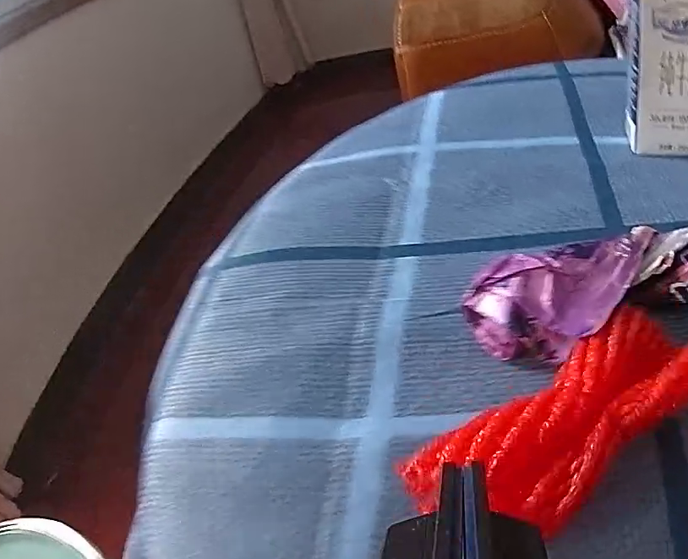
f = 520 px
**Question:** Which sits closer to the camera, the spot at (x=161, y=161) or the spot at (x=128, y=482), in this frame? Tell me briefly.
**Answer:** I'd say the spot at (x=128, y=482).

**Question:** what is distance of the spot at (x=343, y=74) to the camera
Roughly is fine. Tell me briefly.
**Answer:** About 8ft from the camera.

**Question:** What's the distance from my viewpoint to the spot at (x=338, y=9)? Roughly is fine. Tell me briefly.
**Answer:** 8ft from the camera.

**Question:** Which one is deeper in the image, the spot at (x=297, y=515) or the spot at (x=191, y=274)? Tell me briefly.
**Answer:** The spot at (x=191, y=274), by depth.

